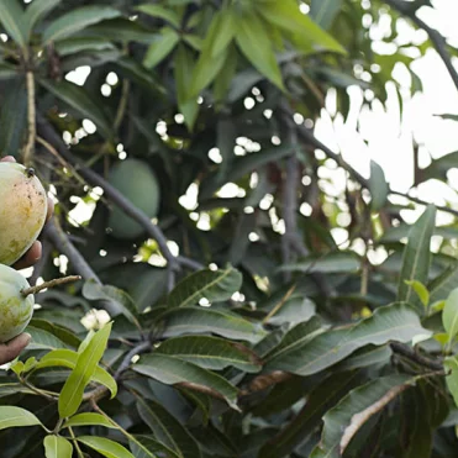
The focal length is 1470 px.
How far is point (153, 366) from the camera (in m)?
1.471
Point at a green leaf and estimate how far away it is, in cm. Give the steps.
Pixel: (347, 341)
Endpoints: (267, 368), (417, 316)
Apparent size = √((417 - 267)² + (368 - 316)²) = 159 px
Actual size ≈ 16.3 cm
Distance from the camera = focal length · actual size / apparent size = 1470 · 16.3 / 159 = 150.7 cm
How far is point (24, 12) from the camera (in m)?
1.858
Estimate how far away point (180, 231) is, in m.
2.031
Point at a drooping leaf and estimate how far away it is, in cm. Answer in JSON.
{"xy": [354, 416], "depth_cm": 145.3}
